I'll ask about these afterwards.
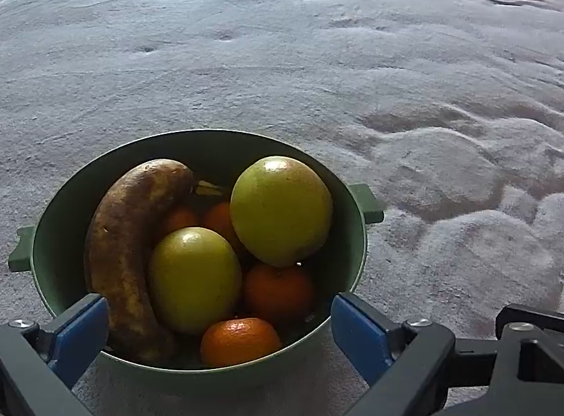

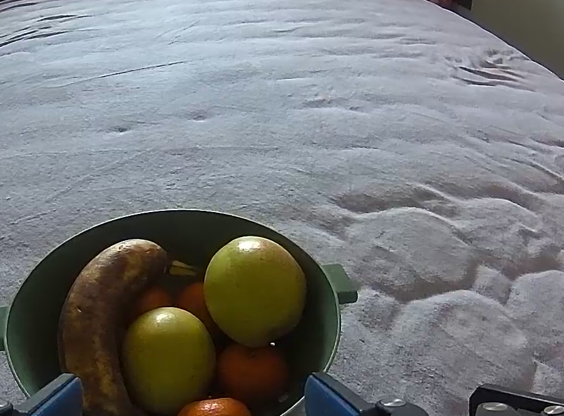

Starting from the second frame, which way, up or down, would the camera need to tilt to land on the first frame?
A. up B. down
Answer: B
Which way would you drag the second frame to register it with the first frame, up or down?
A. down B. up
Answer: B
